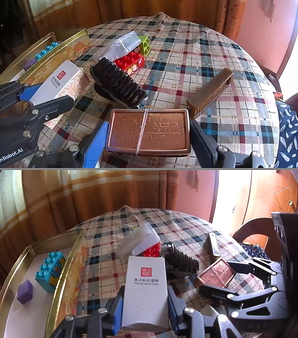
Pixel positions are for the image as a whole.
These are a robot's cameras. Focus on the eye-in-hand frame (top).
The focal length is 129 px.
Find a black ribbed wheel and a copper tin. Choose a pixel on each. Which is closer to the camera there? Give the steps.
Black ribbed wheel: at (118, 86), depth: about 13.7 cm
Copper tin: at (148, 130), depth: about 10.7 cm
Compare the depths: 10.7 < 13.7
Closer to the camera: copper tin
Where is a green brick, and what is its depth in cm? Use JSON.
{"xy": [144, 45], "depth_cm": 22.6}
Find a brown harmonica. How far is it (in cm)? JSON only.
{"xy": [210, 92], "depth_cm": 13.4}
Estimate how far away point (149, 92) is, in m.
0.174
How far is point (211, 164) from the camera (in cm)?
6.1
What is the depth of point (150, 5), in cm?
55.6
